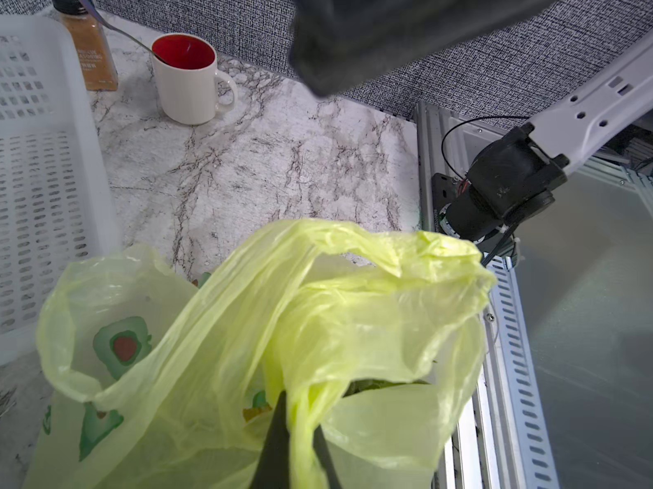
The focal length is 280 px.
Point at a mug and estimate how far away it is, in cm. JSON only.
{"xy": [186, 77], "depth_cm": 35.2}
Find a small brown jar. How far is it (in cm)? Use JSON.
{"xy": [98, 68], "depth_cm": 37.5}
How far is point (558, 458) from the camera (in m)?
0.296
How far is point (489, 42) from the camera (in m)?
0.487
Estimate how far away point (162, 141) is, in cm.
38.1
